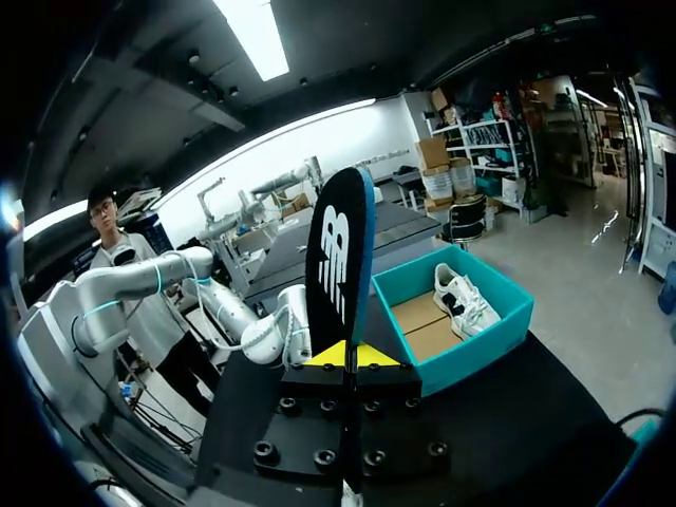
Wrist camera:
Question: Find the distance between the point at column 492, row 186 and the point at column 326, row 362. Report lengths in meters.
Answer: ~3.819m

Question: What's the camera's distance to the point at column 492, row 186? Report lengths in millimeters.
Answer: ~2913mm

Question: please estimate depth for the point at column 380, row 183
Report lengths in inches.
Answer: ~162.6in

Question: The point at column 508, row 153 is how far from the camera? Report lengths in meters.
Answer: ~2.250m

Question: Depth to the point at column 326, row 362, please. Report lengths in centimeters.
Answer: ~8.8cm

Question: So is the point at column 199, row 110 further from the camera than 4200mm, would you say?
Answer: no

